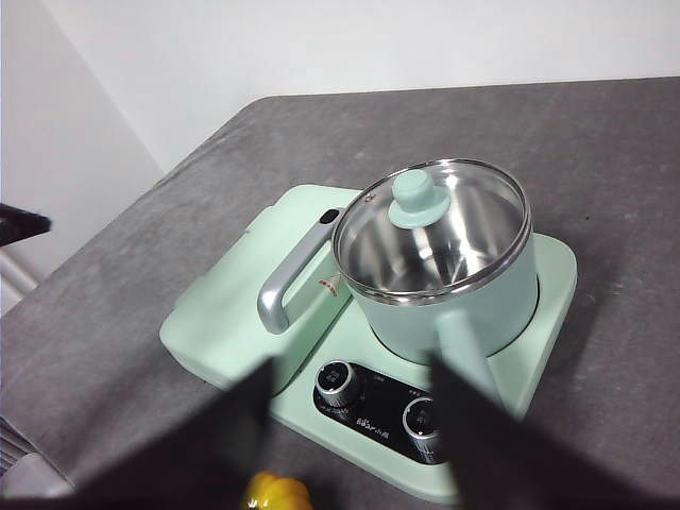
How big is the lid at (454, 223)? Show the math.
Real size ≈ 15.2 cm
Opposite edges: (338, 265), (525, 198)
Apparent size = √((525 - 338)² + (265 - 198)²) = 199 px
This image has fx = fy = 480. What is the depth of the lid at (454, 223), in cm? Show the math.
Depth = focal length · real size / apparent size = 480 · 15.2 / 199 = 36.7 cm
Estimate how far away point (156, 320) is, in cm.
64.5
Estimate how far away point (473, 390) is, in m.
0.098
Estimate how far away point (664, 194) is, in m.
0.500
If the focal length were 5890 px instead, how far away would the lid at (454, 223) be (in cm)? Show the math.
Depth = focal length · real size / apparent size = 5890 · 15.2 / 199 = 449.9 cm
